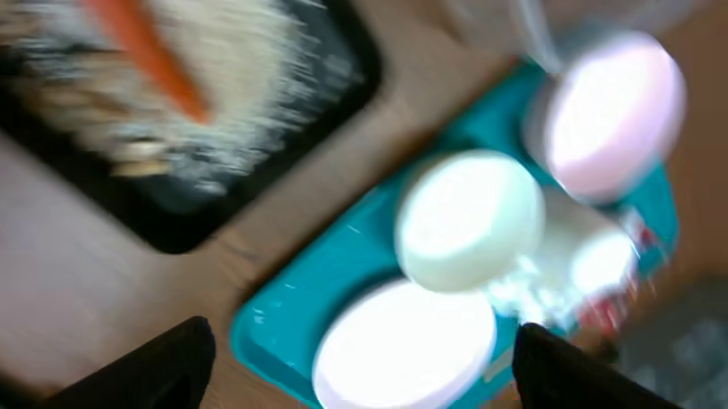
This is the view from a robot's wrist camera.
how much do we shift the wrist sideways to center the fingers on the black tray near (173, 215)
[cm] Reply in plain English.

Centering the tool tip on the black tray near (173, 215) calls for a sideways translation of 13.2 centimeters left.

Along the direction of approach, how far does the black tray near (173, 215) lie ahead of the tips? [cm] Reply in plain English.

Along the gripper's pointing direction, the black tray near (173, 215) lies ahead of the fingertips by 15.4 centimeters.

